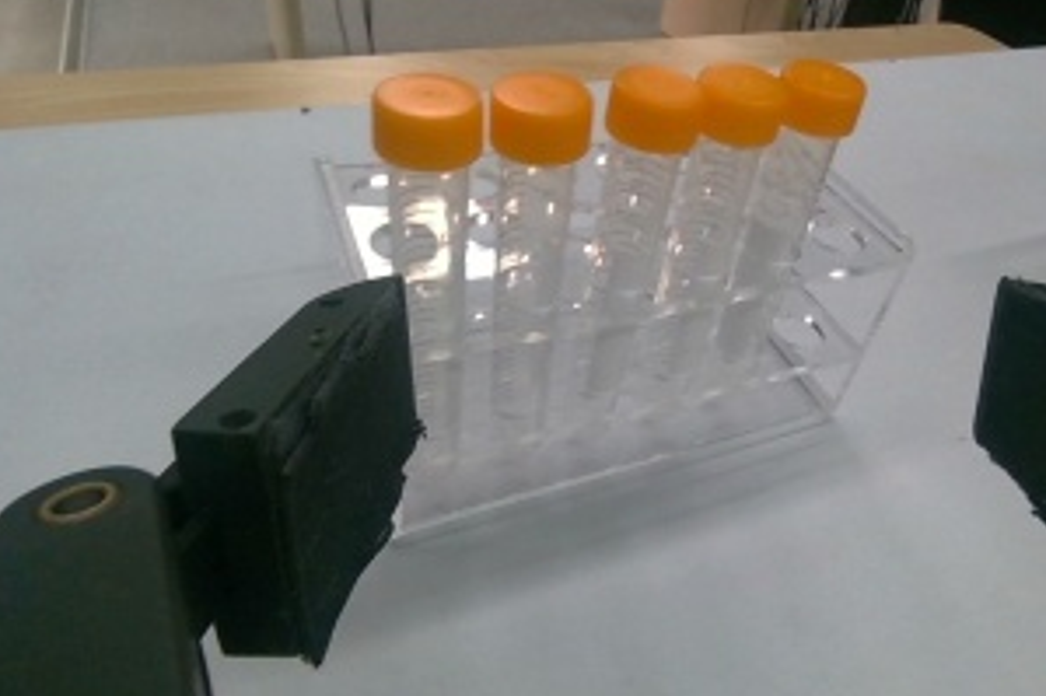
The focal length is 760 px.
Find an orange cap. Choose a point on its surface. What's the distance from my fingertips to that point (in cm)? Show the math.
Where the fingertips would meet: pixel (686, 325), depth ≈ 11.2 cm
Orange cap: pixel (425, 106), depth ≈ 13.9 cm
Forward = object depth - fingertip depth = 13.9 - 11.2 = 2.7 cm
Right of the fingertips ≈ -4.5 cm
Down from the fingertips ≈ -4.0 cm
Distance = sqrt(forward^2 + right^2 + down^2) = sqrt(2.7^2 + (-4.5)^2 + (-4.0)^2) = 6.6 cm
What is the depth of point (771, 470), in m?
0.245
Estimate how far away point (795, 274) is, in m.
0.209
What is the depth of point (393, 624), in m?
0.189
